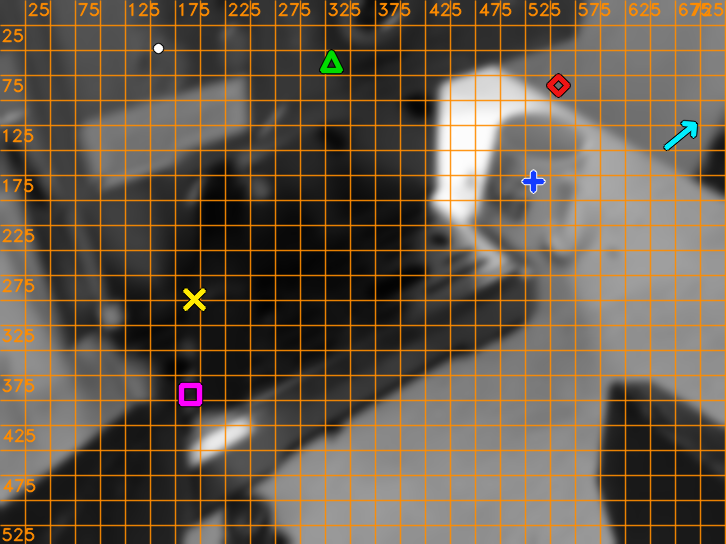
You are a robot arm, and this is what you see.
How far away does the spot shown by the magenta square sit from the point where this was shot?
It's roughly 419 mm from the lens.

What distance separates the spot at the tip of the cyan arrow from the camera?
Its depth is about 1425 mm.

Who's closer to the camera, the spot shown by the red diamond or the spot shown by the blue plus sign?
The spot shown by the blue plus sign.

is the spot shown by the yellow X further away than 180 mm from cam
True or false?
True.

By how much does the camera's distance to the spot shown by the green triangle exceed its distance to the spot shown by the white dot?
Roughly 52 mm farther from the camera.

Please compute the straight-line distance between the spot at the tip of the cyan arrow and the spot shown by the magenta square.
1331 mm or so.

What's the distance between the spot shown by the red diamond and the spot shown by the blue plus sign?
It's about 1181 mm.

